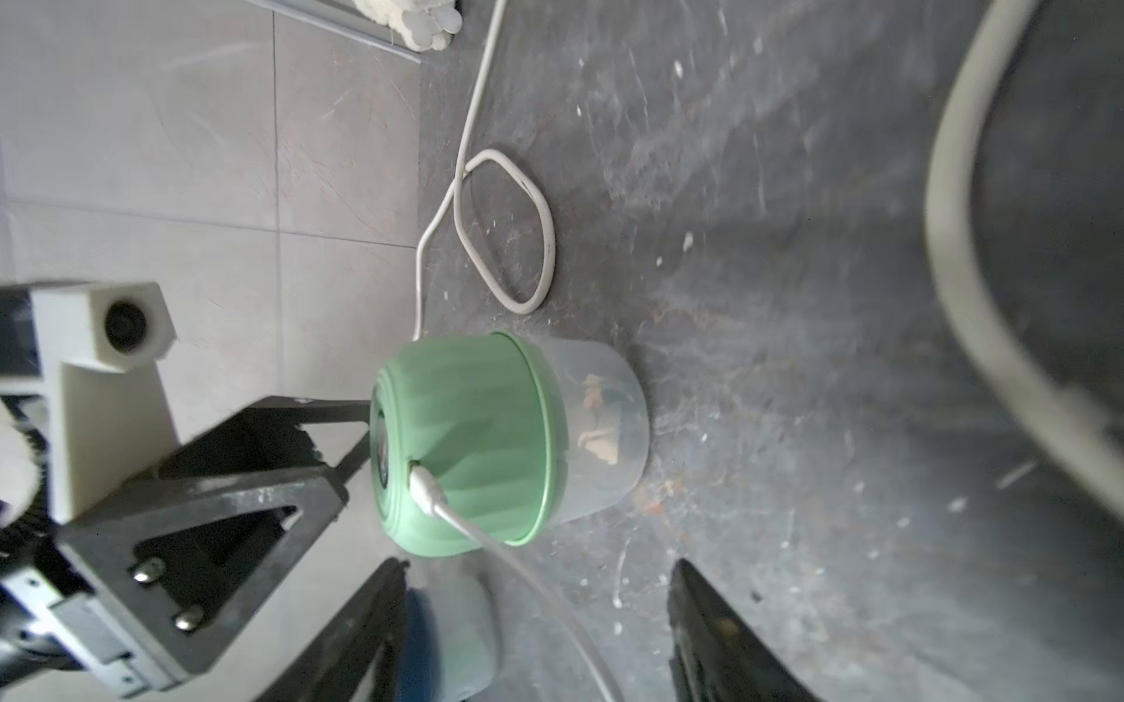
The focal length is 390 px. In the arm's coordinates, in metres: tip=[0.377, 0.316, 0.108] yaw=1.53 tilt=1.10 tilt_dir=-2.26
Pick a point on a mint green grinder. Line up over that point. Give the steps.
Mint green grinder: pixel (517, 417)
Going straight down, the gripper lands at: (749, 519)
Offset right in the picture ≈ -0.049 m
Offset up in the picture ≈ 0.033 m
Picture right, in the arm's axes = (cos(yaw), sin(yaw)) = (cos(1.53), sin(1.53)) = (0.041, 0.999)
Picture up, in the arm's axes = (-sin(yaw), cos(yaw)) = (-0.999, 0.041)
Move = offset right · picture right + offset up · picture up = -0.049 · (0.041, 0.999) + 0.033 · (-0.999, 0.041) = (-0.035, -0.048) m
Target = tip + move = (0.377, 0.316) + (-0.035, -0.048) = (0.342, 0.268) m
Length of the move = √((-0.035)² + (-0.048)²) = 0.059 m
Already lined up (within 0.02 m)? 0.059 ≥ 0.02, so no
